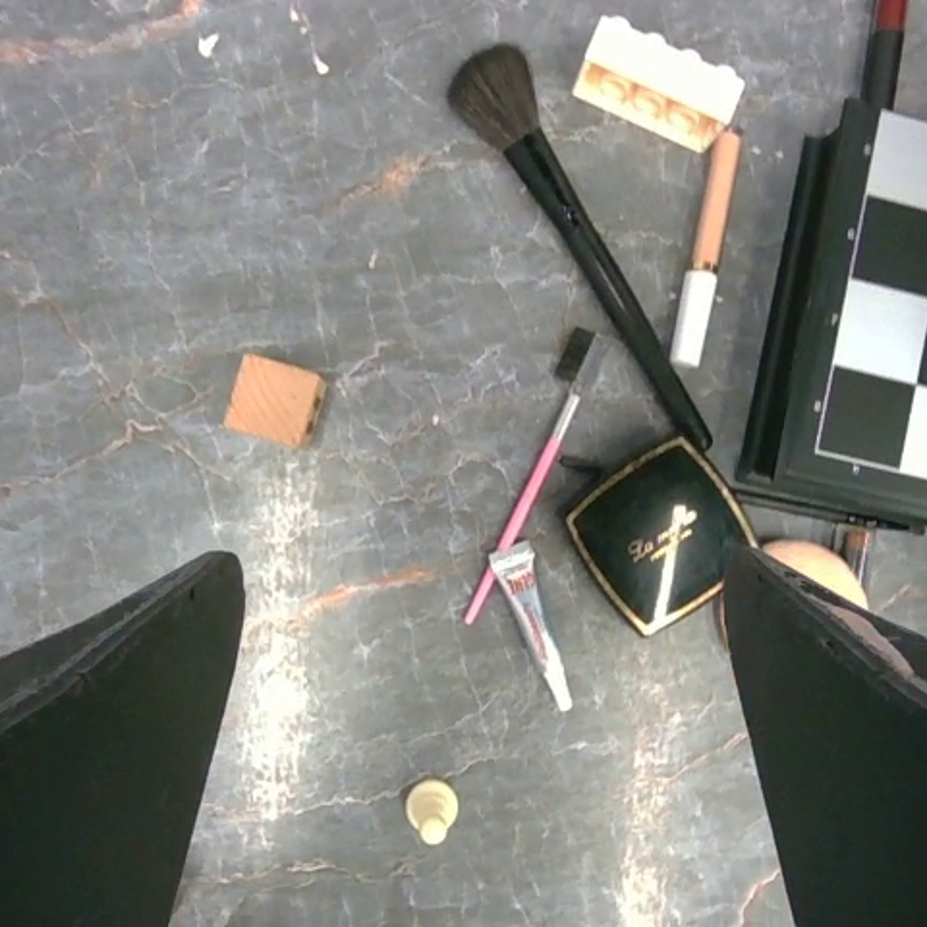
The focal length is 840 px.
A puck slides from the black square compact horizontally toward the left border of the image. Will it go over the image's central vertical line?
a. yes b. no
a.
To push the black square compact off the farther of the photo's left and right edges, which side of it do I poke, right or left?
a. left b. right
b.
